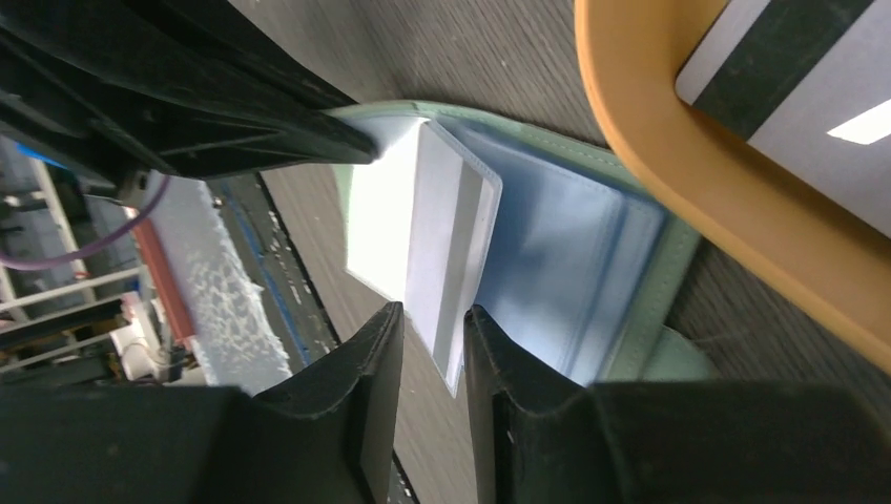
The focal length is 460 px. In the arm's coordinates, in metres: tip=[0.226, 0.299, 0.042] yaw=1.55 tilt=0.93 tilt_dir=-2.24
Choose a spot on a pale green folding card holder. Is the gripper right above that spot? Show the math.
Pale green folding card holder: pixel (650, 354)
Spot straight below the gripper: (485, 288)
Gap right in the image ≈ 0.059 m
Gap up in the image ≈ -0.003 m
Image right, in the arm's axes = (cos(yaw), sin(yaw)) = (cos(1.55), sin(1.55)) = (0.021, 1.000)
Image up, in the arm's axes = (-sin(yaw), cos(yaw)) = (-1.000, 0.021)
Move = gap right · image right + gap up · image up = 0.059 · (0.021, 1.000) + (-0.003) · (-1.000, 0.021) = (0.004, 0.059) m
New position = tip + move = (0.226, 0.299) + (0.004, 0.059) = (0.230, 0.358) m
Distance to move = √(0.004² + 0.059²) = 0.059 m
Lined up (within 0.02 m)? 0.059 ≥ 0.02, so no
